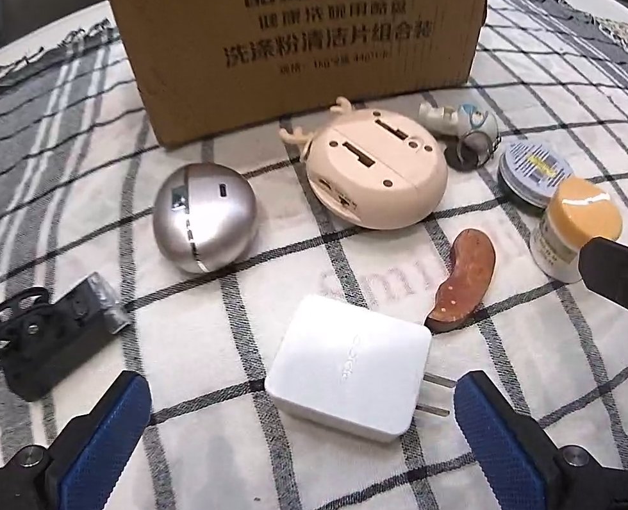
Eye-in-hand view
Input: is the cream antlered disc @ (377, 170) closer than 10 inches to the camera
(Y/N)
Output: Y.
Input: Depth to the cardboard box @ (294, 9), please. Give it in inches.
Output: 7.3 inches.
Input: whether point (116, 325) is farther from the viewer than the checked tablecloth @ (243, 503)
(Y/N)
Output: Y.
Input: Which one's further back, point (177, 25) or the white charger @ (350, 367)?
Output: Point (177, 25).
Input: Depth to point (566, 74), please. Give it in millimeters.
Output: 302 millimeters.
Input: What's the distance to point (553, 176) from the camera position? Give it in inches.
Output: 7.6 inches.
